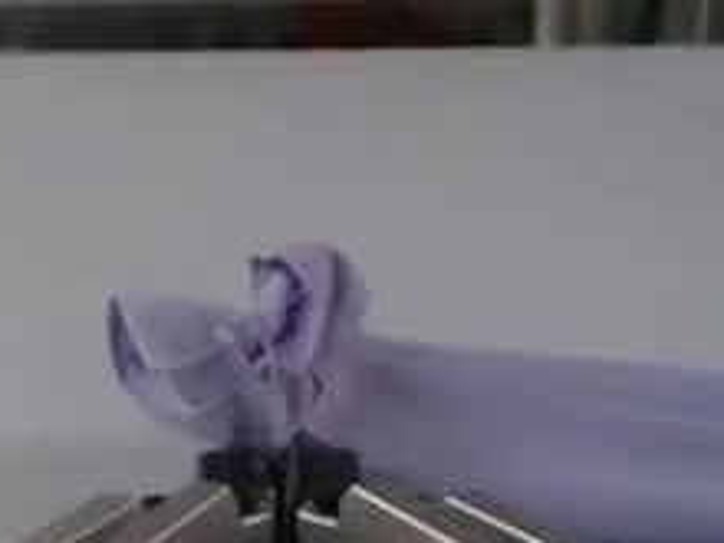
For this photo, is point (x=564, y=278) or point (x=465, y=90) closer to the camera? point (x=564, y=278)
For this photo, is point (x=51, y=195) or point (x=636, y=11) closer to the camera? point (x=51, y=195)
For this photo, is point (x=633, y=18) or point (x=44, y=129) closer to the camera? point (x=44, y=129)
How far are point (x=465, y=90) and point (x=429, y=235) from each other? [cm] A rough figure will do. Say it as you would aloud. sixteen centimetres
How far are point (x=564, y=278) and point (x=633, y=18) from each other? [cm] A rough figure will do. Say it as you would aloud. seventy-six centimetres
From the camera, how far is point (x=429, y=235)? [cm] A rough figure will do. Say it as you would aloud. forty-one centimetres
